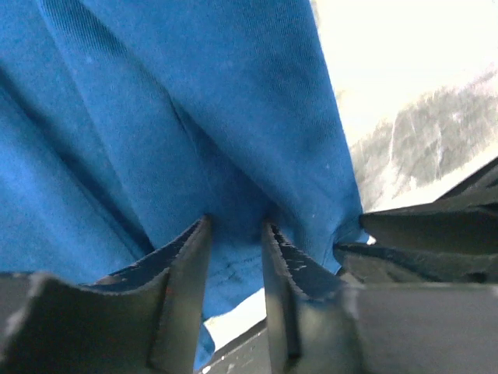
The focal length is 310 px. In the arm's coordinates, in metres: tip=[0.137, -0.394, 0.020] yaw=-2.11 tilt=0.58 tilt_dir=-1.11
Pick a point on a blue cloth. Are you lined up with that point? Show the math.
Blue cloth: pixel (152, 114)
Going straight down, the gripper lands at: (235, 224)
Gap right in the image ≈ -0.032 m
Gap up in the image ≈ 0.054 m
Image right, in the arm's axes = (cos(yaw), sin(yaw)) = (cos(-2.11), sin(-2.11)) = (-0.513, -0.858)
Image up, in the arm's axes = (-sin(yaw), cos(yaw)) = (0.858, -0.513)
Move = gap right · image right + gap up · image up = -0.032 · (-0.513, -0.858) + 0.054 · (0.858, -0.513) = (0.063, 0.000) m
Target = tip + move = (0.137, -0.394) + (0.063, 0.000) = (0.200, -0.394) m
Distance to move = √(0.063² + 0.000²) = 0.063 m
Lined up (within 0.02 m)? 0.063 ≥ 0.02, so no
